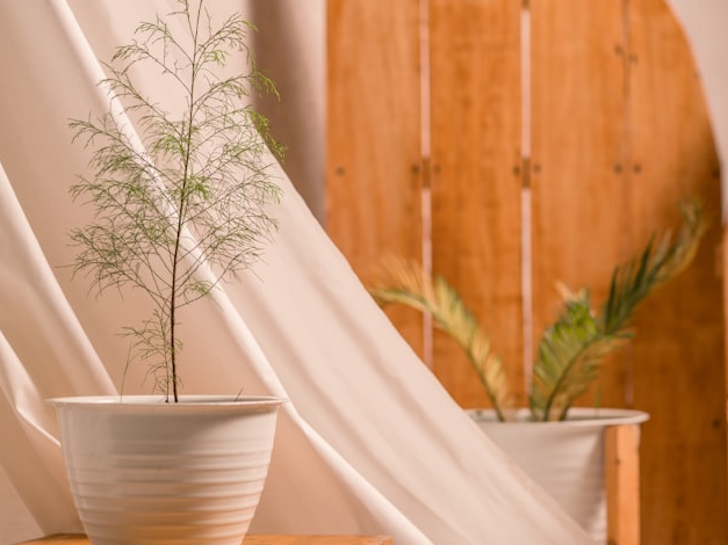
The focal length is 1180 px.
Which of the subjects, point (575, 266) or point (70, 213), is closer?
point (70, 213)

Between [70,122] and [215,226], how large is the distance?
0.19m

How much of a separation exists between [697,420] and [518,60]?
0.73 meters

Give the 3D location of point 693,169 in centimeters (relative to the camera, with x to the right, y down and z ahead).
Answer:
(61, -19, 213)

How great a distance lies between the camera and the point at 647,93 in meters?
2.13

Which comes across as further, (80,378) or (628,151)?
(628,151)

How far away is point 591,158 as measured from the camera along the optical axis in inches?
84.0

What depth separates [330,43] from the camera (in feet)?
7.02

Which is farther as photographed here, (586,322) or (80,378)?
(586,322)

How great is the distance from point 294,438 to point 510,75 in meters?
1.07

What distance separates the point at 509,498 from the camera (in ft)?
4.69

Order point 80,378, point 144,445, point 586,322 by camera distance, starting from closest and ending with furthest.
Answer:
point 144,445, point 80,378, point 586,322

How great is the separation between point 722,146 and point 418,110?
869 millimetres

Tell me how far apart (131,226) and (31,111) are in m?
0.19

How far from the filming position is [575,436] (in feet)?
5.78

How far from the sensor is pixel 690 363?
6.91ft

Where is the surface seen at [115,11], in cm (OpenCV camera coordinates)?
(-28, -29, 132)

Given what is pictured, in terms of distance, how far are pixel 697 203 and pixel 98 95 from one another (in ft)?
4.03

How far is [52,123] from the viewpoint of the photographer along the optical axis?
1252 mm

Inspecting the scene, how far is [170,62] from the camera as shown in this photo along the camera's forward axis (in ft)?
4.53

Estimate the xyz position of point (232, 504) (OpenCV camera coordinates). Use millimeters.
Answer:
(-113, 201, 1020)

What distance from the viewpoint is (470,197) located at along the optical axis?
2124 mm

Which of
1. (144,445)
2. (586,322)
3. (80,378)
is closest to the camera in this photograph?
(144,445)
